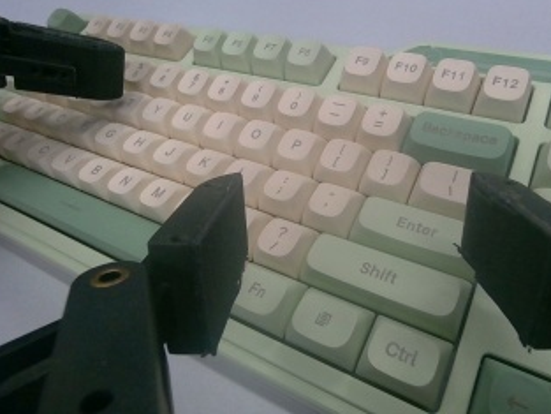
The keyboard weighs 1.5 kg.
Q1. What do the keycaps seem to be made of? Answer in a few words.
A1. They look like plastic.

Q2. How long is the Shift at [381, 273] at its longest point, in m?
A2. Best guess, 0.048m.

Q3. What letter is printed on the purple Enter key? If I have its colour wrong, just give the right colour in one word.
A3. Green

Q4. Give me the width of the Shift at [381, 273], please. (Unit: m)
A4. I'd estimate 0.016m.

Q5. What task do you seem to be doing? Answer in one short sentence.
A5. I seem to be reaching toward a keyboard, perhaps to press a key or remove a keycap.

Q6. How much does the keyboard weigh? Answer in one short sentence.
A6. The keyboard weighs 1.5 kg.

